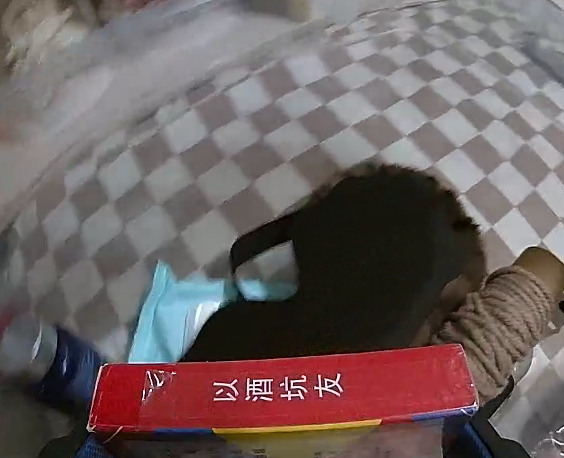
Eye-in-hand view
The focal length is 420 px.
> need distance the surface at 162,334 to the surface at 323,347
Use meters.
0.109 meters
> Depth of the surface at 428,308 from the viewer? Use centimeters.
22.5 centimeters
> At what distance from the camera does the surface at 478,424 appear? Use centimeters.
8.4 centimeters
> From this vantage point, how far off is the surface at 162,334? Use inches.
10.1 inches
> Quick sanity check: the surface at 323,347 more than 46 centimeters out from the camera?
No
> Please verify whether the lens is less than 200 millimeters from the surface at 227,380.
Yes
